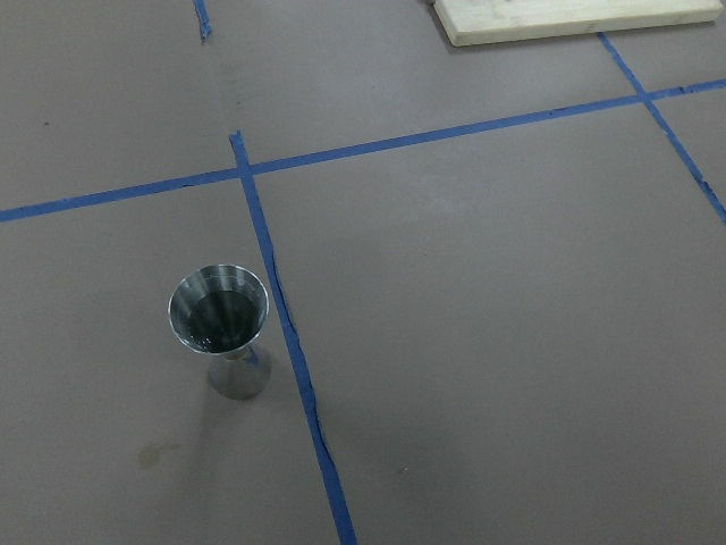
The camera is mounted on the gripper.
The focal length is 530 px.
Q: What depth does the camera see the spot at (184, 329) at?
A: Approximately 0.268 metres
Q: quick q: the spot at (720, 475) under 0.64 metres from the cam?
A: Yes
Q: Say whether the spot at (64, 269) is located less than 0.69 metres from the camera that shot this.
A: Yes
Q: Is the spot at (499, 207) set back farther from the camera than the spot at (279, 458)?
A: Yes
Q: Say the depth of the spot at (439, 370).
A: Approximately 0.378 metres
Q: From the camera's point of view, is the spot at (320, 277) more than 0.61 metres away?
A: No
